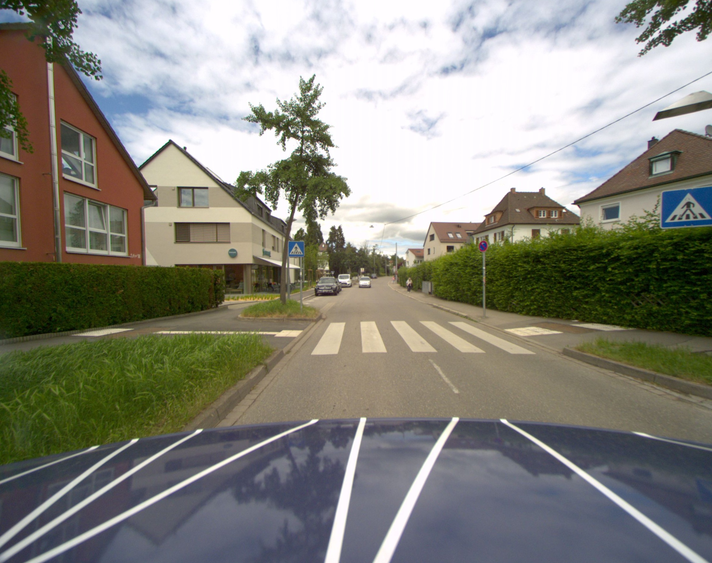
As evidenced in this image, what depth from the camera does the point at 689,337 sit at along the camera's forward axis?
20.0 feet

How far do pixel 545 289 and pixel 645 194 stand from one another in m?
18.0

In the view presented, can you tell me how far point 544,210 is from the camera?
3349 cm

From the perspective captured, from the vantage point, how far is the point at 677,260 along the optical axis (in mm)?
6069

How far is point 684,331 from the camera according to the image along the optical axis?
243 inches

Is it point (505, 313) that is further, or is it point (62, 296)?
point (505, 313)

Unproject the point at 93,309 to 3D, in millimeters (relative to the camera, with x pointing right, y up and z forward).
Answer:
(-7168, -765, 7683)

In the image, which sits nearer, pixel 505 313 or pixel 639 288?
pixel 639 288

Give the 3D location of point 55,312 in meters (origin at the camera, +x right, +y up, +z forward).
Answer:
(-7.41, -0.75, 6.96)

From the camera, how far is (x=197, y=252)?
917 inches

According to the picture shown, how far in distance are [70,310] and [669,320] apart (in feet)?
49.1

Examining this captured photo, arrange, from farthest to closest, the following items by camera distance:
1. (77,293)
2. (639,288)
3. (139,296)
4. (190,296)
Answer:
(190,296) > (139,296) > (77,293) > (639,288)

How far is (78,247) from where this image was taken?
441 inches

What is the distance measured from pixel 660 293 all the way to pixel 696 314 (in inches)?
29.0

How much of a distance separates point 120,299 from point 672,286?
1475 cm

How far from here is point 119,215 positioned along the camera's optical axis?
13.2 meters

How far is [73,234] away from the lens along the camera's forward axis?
1108 cm

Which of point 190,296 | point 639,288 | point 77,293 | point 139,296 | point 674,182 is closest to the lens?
point 639,288

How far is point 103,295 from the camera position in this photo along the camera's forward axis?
25.9ft

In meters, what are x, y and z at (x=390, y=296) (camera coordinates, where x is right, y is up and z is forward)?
(2.91, -1.27, 22.92)

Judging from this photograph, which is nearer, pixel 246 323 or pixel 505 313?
pixel 246 323

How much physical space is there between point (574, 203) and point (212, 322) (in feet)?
91.2

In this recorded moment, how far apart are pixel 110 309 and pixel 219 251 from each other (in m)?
16.3
